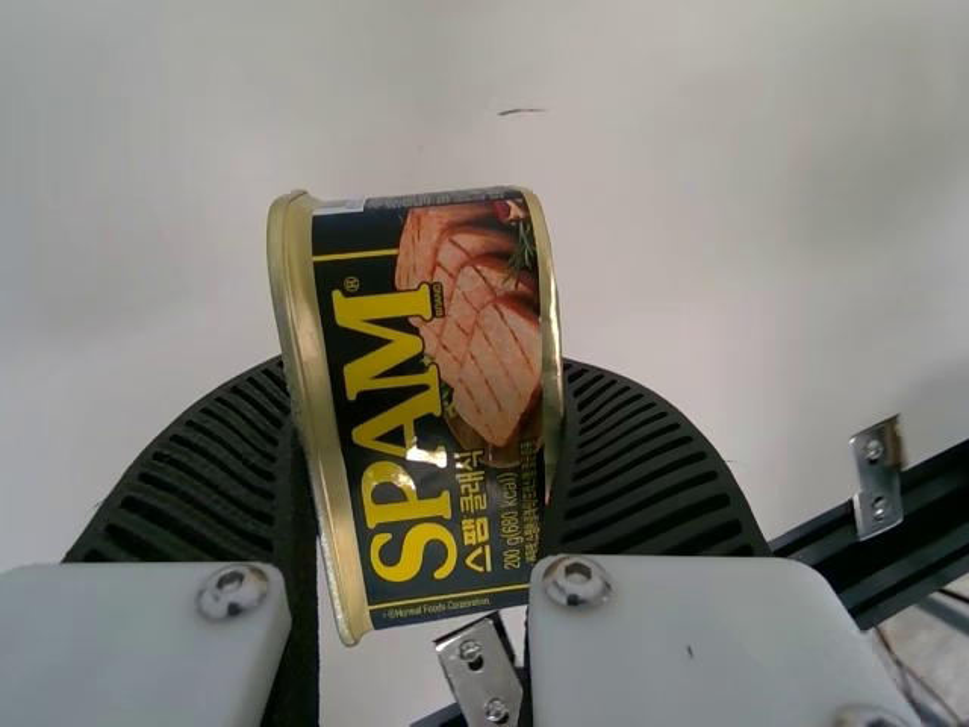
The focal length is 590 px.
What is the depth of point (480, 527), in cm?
11.2
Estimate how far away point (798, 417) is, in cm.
35.1
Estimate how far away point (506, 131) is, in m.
0.286
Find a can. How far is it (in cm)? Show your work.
Position in the image: (415, 303)
Edge pixels: (399, 197), (463, 613)
Apparent size = √((463 − 399)² + (613 − 197)²) = 421 px
Real size ≈ 8.0 cm
Distance from the camera = focal length × real size ÷ apparent size = 590 × 8.0 ÷ 421 = 11.2 cm
